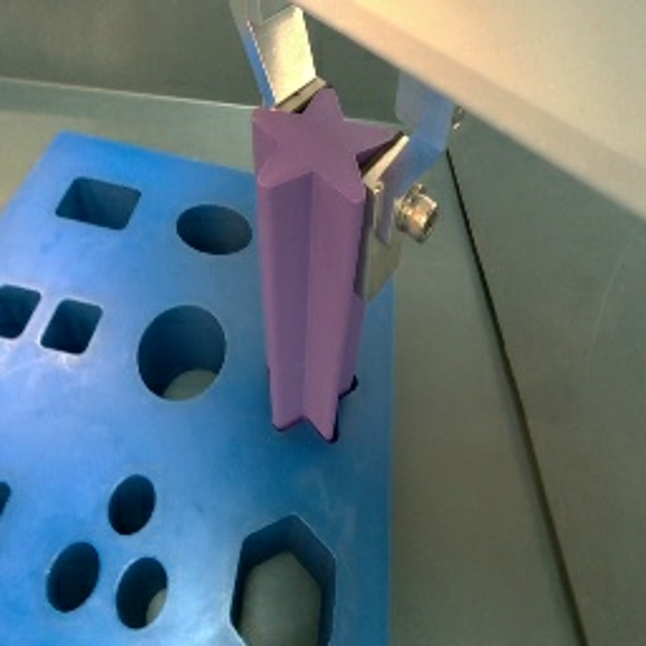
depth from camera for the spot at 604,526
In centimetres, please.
21.1
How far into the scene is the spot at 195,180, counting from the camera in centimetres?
25.9
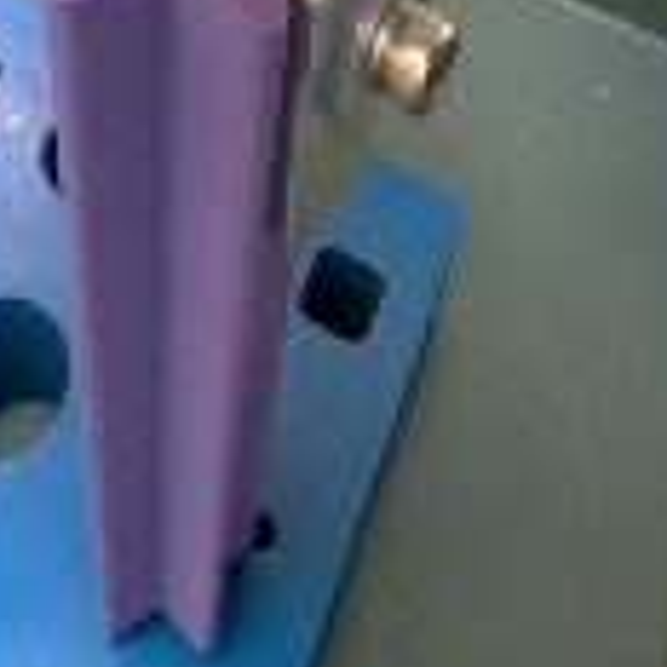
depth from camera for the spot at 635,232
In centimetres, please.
37.1
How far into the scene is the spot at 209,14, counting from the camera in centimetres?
10.8
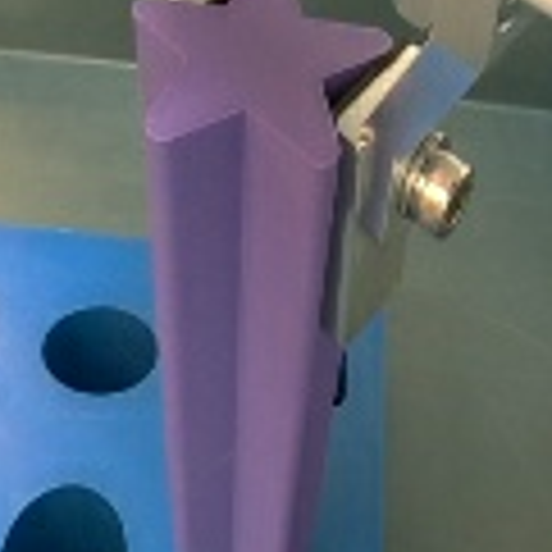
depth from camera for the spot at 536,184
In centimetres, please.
40.0
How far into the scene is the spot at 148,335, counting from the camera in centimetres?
29.0
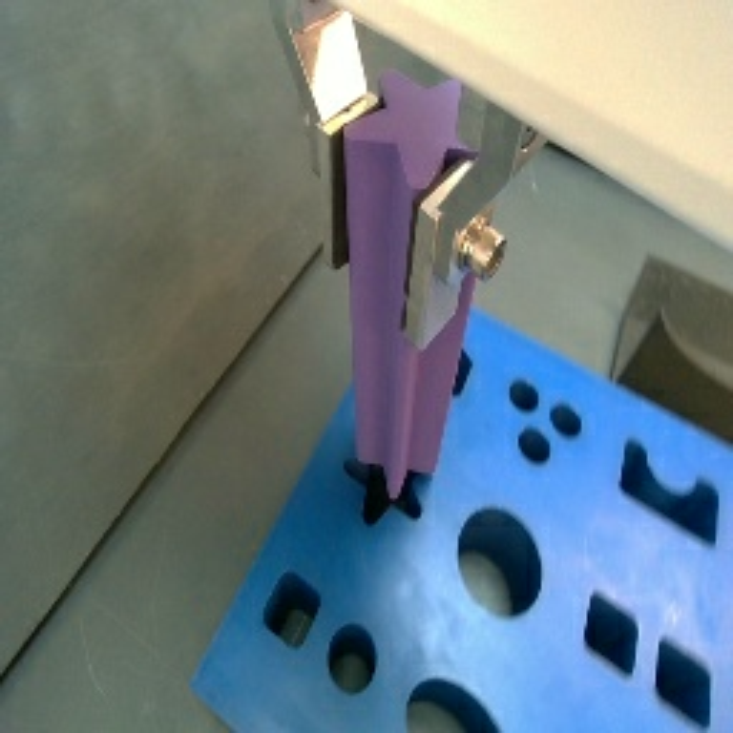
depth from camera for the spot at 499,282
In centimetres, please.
39.7
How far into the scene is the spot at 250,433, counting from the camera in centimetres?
31.9
